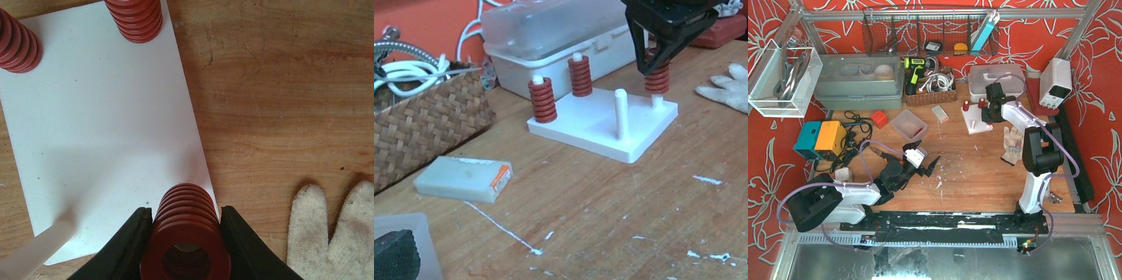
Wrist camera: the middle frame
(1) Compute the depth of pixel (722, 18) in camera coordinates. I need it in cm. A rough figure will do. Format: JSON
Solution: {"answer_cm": 62}
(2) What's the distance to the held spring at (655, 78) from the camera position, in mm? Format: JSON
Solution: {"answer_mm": 398}
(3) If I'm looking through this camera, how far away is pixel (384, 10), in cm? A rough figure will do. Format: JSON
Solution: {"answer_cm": 52}
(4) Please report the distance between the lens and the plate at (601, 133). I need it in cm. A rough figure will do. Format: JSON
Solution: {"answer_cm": 41}
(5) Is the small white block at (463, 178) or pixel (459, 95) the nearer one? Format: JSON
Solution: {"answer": "small white block at (463, 178)"}
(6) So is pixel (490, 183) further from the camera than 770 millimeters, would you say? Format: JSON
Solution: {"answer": false}
